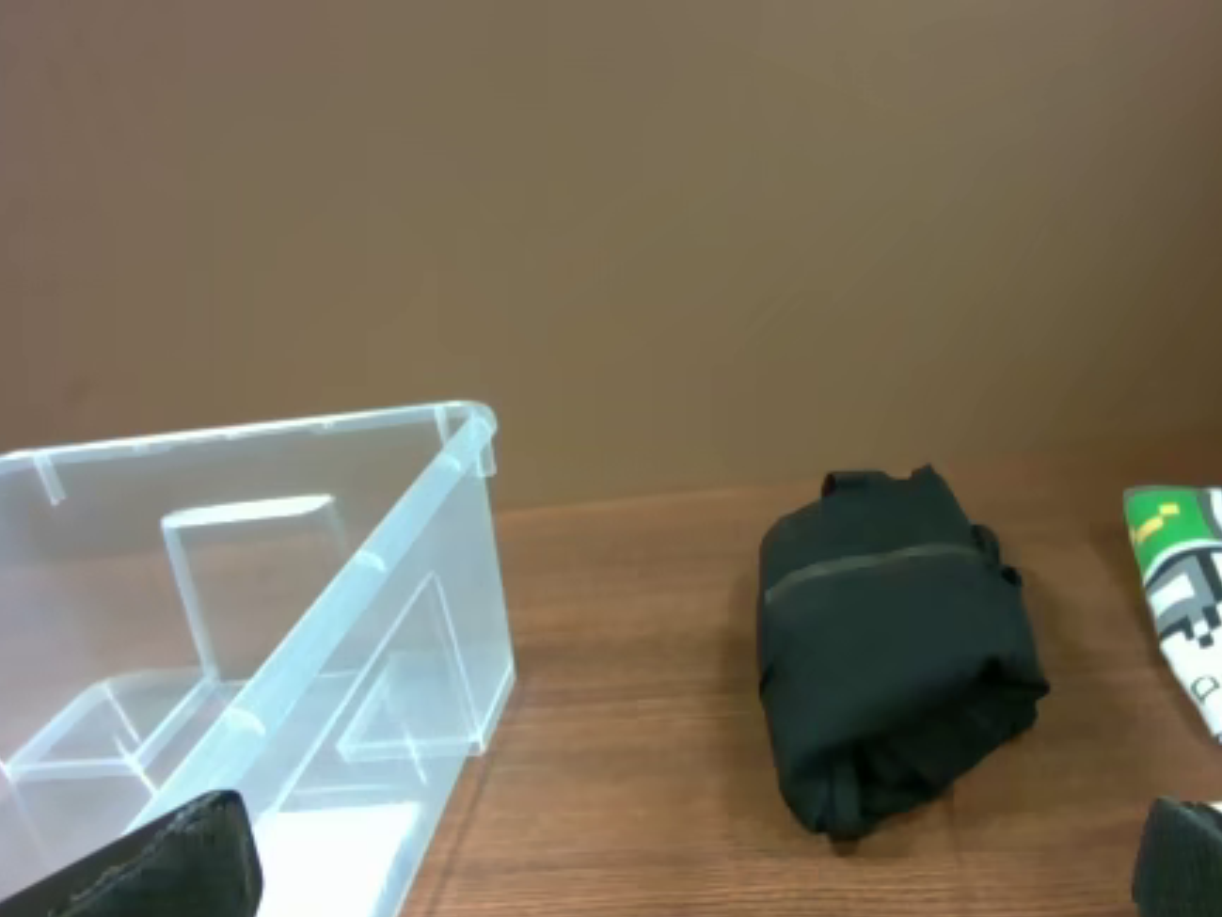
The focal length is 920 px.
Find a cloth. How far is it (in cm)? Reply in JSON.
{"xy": [901, 675], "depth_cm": 31.9}
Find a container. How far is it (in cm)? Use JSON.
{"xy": [193, 616], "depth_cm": 46.8}
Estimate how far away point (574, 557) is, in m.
0.568
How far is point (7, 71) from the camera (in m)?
0.524
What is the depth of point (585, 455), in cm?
63.3
